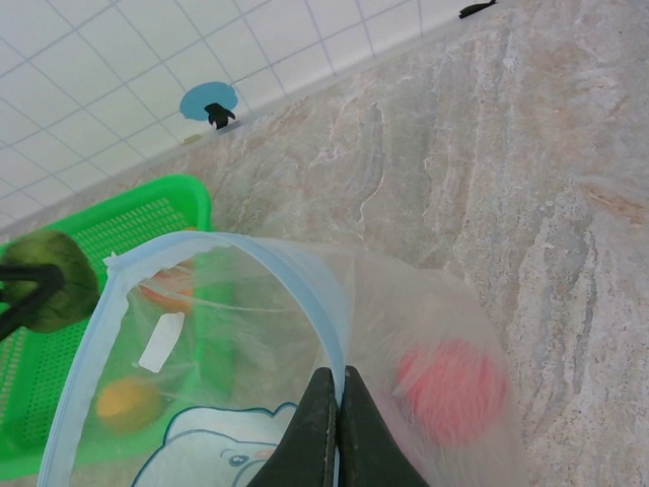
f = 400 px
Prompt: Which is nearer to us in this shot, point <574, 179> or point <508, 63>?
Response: point <574, 179>

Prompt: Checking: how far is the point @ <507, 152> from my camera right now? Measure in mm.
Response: 391

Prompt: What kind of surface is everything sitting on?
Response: It's a grey-beige, stone-patterned surface with streaky veins.

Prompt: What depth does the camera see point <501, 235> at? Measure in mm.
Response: 356

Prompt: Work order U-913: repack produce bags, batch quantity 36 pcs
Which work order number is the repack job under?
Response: The repack job is under work order U-913.

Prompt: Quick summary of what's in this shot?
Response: Dark gripper jaws are at a translucent bag with a pinkish-red item showing through it, next to a perforated basket and a round green object held by another dark gripper at the left.

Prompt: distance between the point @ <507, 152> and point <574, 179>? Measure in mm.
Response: 66

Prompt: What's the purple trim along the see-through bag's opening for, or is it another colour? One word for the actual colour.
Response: Blue

